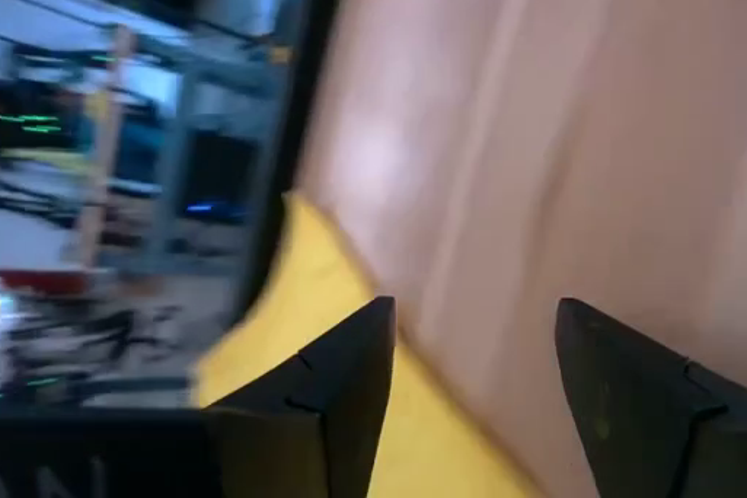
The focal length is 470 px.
(1) Is the yellow towel near <415, 440> leftwards compared to the claw?
Solution: yes
(2) How much higher or lower than the tool line is the yellow towel near <415, 440>, as seen by the wrist camera? Report lengths in inches.
Solution: 2.7in down
